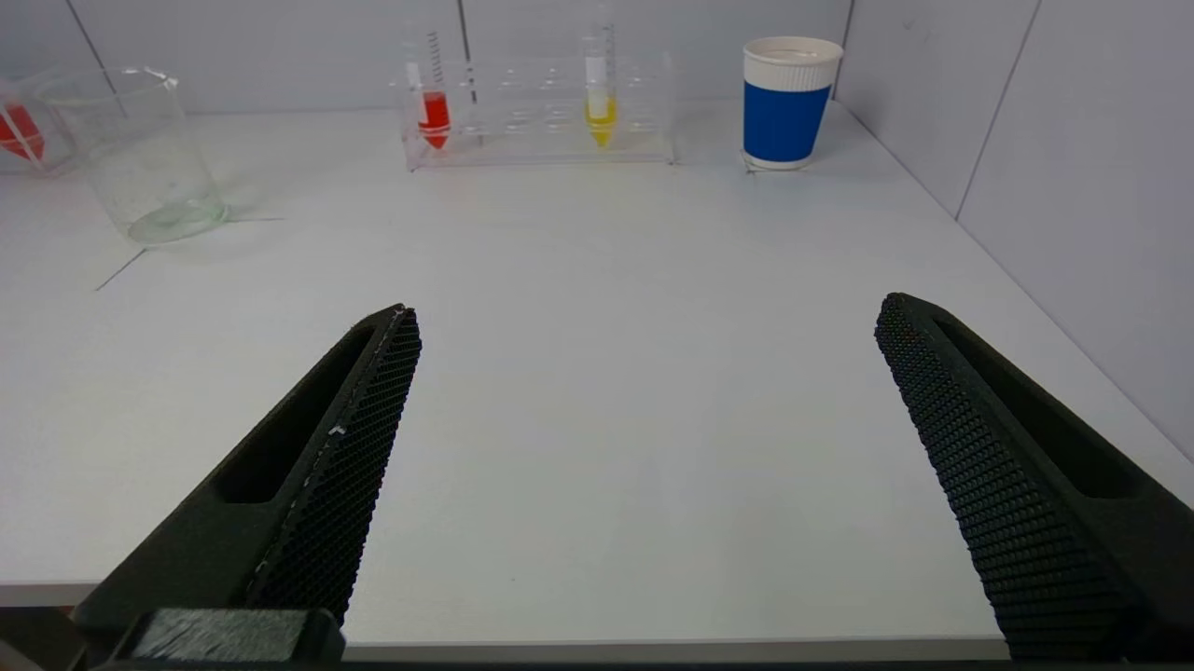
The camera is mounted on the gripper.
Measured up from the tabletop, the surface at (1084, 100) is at 106 mm.
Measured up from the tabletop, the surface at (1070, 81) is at 111 mm.
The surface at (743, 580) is 0 mm above the tabletop.
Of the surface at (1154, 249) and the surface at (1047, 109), the surface at (1047, 109) is higher.
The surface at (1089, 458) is 145 mm above the tabletop.
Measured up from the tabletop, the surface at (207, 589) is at 150 mm.
